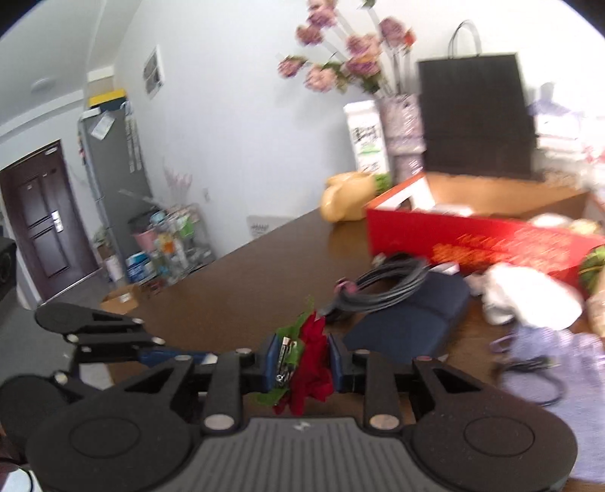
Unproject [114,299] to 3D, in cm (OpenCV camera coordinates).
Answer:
(-145.9, 20.0, 182.1)

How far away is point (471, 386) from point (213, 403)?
0.236 ft

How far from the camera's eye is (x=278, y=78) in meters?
0.864

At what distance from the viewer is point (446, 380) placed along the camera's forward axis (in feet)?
0.247

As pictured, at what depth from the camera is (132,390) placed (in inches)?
2.56

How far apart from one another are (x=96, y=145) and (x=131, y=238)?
0.983 metres

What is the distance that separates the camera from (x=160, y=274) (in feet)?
7.055

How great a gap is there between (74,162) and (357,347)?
402.1 cm

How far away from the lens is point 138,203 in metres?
2.294

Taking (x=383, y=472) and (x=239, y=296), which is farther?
(x=239, y=296)

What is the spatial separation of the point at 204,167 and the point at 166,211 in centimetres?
61.7

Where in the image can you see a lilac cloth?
(559, 360)

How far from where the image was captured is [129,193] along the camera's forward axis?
2211 millimetres

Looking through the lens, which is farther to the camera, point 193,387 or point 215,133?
point 215,133

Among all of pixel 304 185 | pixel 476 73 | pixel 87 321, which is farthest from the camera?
pixel 304 185

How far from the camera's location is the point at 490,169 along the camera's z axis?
0.479m

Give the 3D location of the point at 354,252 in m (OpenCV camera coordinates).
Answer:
(0.071, -0.029, 0.389)

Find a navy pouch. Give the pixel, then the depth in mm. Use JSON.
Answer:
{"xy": [408, 322], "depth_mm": 195}

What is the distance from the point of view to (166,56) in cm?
125.3
